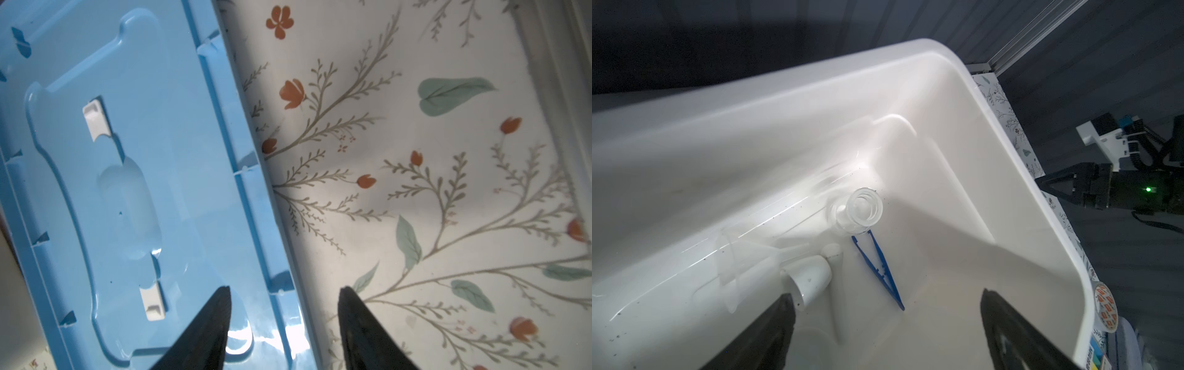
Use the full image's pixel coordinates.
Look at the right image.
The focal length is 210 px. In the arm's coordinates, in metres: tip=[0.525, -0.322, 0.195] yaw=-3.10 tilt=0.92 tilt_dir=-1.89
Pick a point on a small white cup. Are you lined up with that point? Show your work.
Small white cup: at (811, 278)
Where the gripper would land, going straight down: (827, 287)
Offset right in the image ≈ -0.018 m
Offset up in the image ≈ 0.008 m
Image right, in the arm's axes = (cos(yaw), sin(yaw)) = (cos(-3.10), sin(-3.10)) = (-0.999, -0.042)
Image up, in the arm's axes = (-sin(yaw), cos(yaw)) = (0.042, -0.999)
Move = offset right × image right + offset up × image up = -0.018 × (-0.999, -0.042) + 0.008 × (0.042, -0.999) = (0.018, -0.007) m
Goal = tip + move = (0.525, -0.322) + (0.018, -0.007) = (0.543, -0.329) m
Distance to move = √(0.018² + (-0.007)²) = 0.019 m
Lined up (within 0.02 m)? 0.019 < 0.02, so yes
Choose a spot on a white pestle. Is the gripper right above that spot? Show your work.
White pestle: at (835, 288)
Where the gripper would land, going straight down: (827, 287)
Offset right in the image ≈ 0.015 m
Offset up in the image ≈ -0.003 m
Image right, in the arm's axes = (cos(yaw), sin(yaw)) = (cos(-3.10), sin(-3.10)) = (-0.999, -0.042)
Image up, in the arm's axes = (-sin(yaw), cos(yaw)) = (0.042, -0.999)
Move = offset right × image right + offset up × image up = 0.015 × (-0.999, -0.042) + (-0.003) × (0.042, -0.999) = (-0.015, 0.002) m
Goal = tip + move = (0.525, -0.322) + (-0.015, 0.002) = (0.510, -0.320) m
Distance to move = √((-0.015)² + 0.002²) = 0.015 m
Lined up (within 0.02 m)? 0.015 < 0.02, so yes
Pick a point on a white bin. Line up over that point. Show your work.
White bin: at (1008, 153)
Where the gripper would land, going straight down: (827, 287)
Offset right in the image ≈ 0.104 m
Offset up in the image ≈ 0.094 m
Image right, in the arm's axes = (cos(yaw), sin(yaw)) = (cos(-3.10), sin(-3.10)) = (-0.999, -0.042)
Image up, in the arm's axes = (-sin(yaw), cos(yaw)) = (0.042, -0.999)
Move = offset right × image right + offset up × image up = 0.104 × (-0.999, -0.042) + 0.094 × (0.042, -0.999) = (-0.100, -0.098) m
Goal = tip + move = (0.525, -0.322) + (-0.100, -0.098) = (0.425, -0.420) m
Distance to move = √((-0.100)² + (-0.098)²) = 0.140 m
Lined up before the move (within 0.02 m)? 0.140 ≥ 0.02, so no
